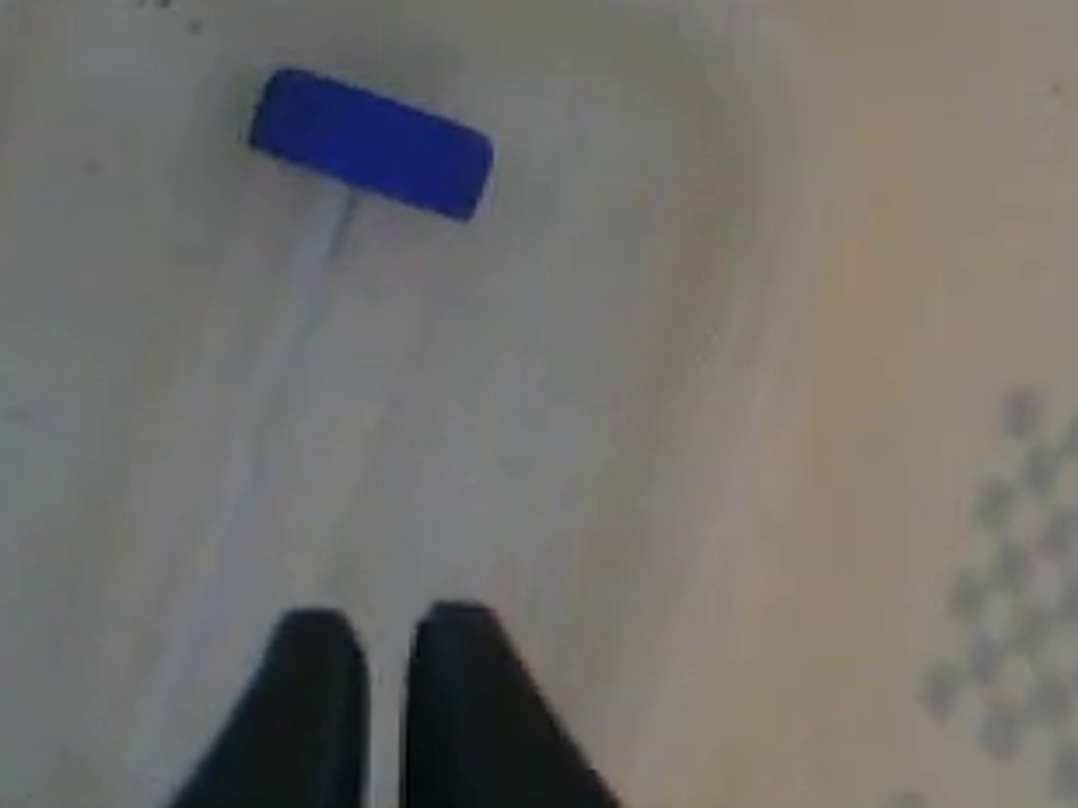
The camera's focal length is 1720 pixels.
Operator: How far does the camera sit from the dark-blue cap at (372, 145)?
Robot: 25.1 cm.
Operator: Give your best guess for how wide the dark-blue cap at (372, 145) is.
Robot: 1.3 cm.
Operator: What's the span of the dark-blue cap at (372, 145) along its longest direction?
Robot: 3.6 cm.
